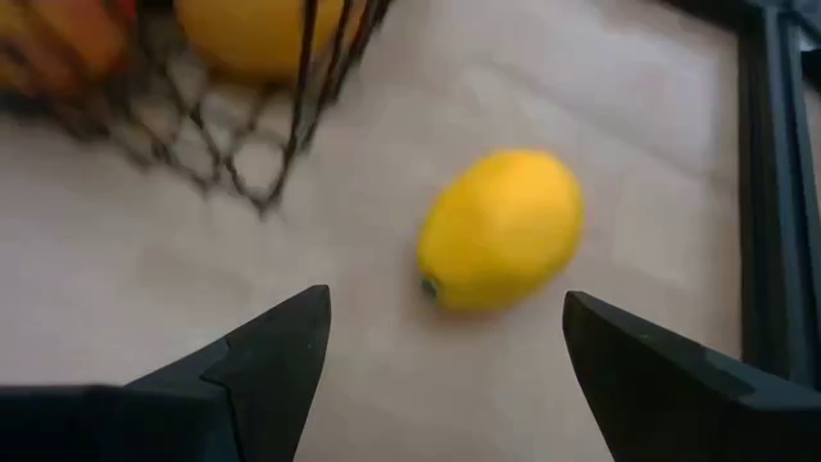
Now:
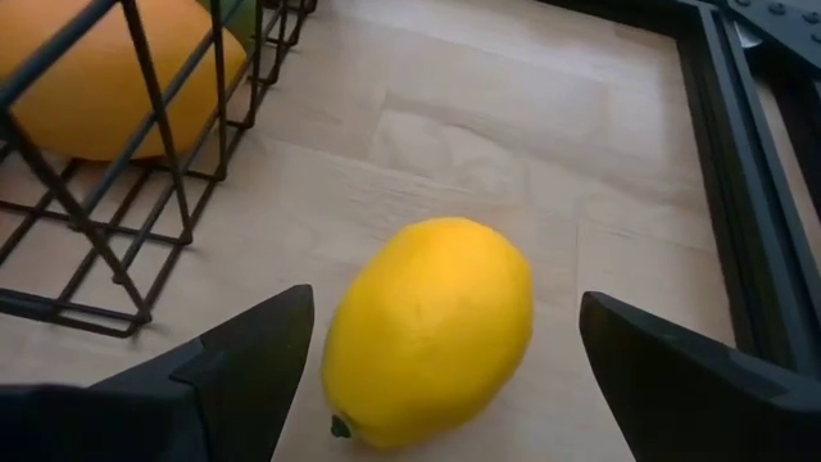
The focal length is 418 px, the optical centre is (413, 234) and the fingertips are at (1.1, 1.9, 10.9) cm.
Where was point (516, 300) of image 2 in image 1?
[573, 217]
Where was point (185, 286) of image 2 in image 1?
[301, 185]
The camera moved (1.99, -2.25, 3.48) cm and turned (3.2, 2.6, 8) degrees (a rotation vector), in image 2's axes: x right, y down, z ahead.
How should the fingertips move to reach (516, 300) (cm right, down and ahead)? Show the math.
In image 1: (573, 217)
Lens distortion: small
Corrected for the turn = (573, 217) rotated by (-3.2, -2.6, -8) degrees = (549, 220)
Shift in y = 220 - 300 = -80 px
Pixels from centre = 220 - 234 = -14 px
Depth = (focal length · move down - pixels from centre · move ahead) / shift = (418 · (-2.25) - (-14) · 3.48) / (-80) = (-940.5 - (-48.72)) / (-80) = -891.78 / (-80) = 11.1 cm
Right of the camera = (x - centre x) · depth / focal length = (516 - 413) · 11.1 / 418 = 2.7 cm
Down from the camera = (y - centre y) · depth / focal length = (300 - 234) · 11.1 / 418 = 1.8 cm
Offset = (right, down, depth) - fingertips = (2.7, 1.8, 11.1) - (1.1, 1.9, 10.9) = (1.6, -0.1, 0.2) cm
If I closed now, would that point be between the fingertips? yes
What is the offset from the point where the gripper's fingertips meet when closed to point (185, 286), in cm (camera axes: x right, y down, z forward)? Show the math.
In image 1: (301, 185)
Lens distortion: small
Corrected for the turn = (301, 185) rotated by (-3.2, -2.6, -8) degrees = (277, 225)
Shift in x = 277 - 185 = 92 px
Pixels from centre = 277 - 413 = -136 px
Depth = (focal length · move right - pixels from centre · move ahead) / shift = (418 · 1.99 - (-136) · 3.48) / 92 = (831.82 - (-473.28)) / 92 = 1305.1 / 92 = 14.2 cm
Right of the camera = (x - centre x) · depth / focal length = (185 - 413) · 14.2 / 418 = -7.7 cm
Down from the camera = (y - centre y) · depth / focal length = (286 - 234) · 14.2 / 418 = 1.8 cm
Offset = (right, down, depth) - fingertips = (-7.7, 1.8, 14.2) - (1.1, 1.9, 10.9) = (-8.8, -0.1, 3.3) cm
If I closed now, would that point be between the fingertips? no
